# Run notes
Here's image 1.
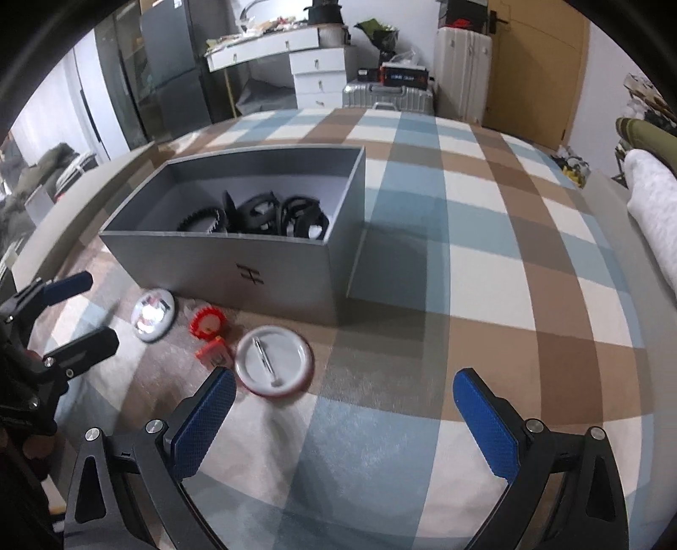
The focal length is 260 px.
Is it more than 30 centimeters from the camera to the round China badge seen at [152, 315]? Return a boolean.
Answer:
False
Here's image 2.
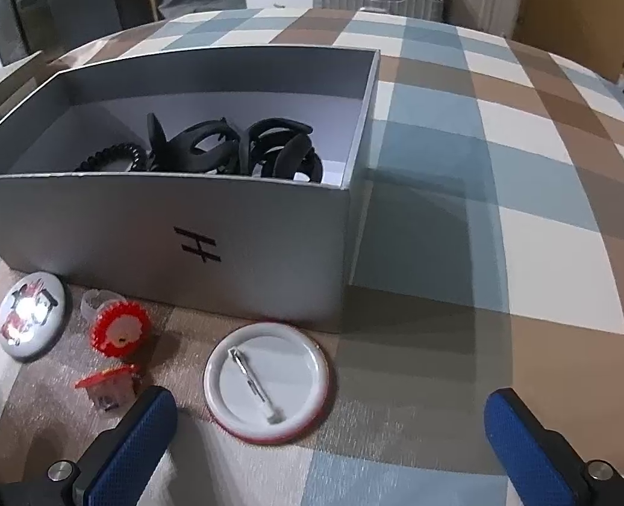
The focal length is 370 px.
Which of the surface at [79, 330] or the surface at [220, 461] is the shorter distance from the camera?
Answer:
The nearer one is the surface at [220, 461].
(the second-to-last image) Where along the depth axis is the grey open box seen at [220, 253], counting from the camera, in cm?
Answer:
Around 11 centimeters.
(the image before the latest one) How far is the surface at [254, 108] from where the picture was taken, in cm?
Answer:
Approximately 139 centimeters.
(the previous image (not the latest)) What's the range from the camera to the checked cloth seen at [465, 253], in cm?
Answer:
I'd estimate 18 centimeters.
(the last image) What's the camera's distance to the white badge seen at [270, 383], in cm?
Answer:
Close to 11 centimeters.
